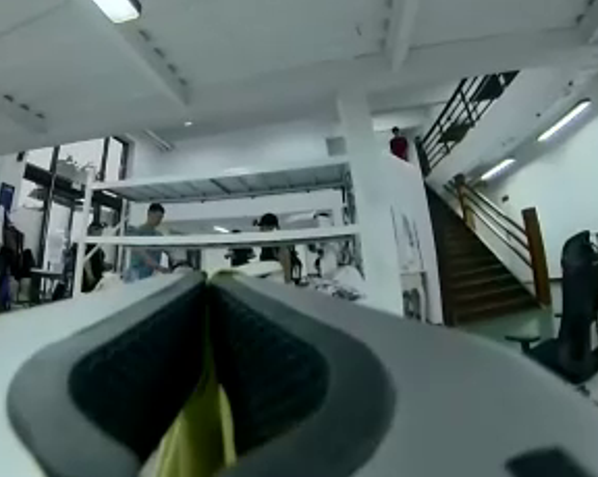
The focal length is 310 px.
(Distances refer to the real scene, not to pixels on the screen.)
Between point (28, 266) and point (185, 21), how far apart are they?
422.7 centimetres

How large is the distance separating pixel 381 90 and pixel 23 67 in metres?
3.111

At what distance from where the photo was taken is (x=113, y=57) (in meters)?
1.825

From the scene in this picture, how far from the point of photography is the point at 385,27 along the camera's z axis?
2052 mm

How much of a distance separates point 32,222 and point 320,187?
4659mm

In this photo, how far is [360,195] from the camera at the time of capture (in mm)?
2294

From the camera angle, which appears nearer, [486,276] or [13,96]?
[13,96]

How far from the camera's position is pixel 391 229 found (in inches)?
89.15

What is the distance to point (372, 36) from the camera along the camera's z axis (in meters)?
2.135

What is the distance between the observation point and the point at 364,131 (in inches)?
91.88

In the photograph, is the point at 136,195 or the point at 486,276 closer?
the point at 136,195

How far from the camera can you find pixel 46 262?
14.103 feet

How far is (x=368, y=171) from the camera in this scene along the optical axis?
230.4cm

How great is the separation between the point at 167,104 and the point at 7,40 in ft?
4.978

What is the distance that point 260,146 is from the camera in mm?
6153

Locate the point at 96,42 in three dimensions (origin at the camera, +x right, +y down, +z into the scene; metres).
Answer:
(-1.439, -1.356, 1.618)

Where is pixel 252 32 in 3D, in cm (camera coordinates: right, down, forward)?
(-27.8, -145.7, 189.1)

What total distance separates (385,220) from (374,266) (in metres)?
0.317

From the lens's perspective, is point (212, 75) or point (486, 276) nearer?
point (212, 75)

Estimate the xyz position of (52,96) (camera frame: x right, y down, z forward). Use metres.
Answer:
(-2.348, -1.237, 2.172)

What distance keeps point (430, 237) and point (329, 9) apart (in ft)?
10.217
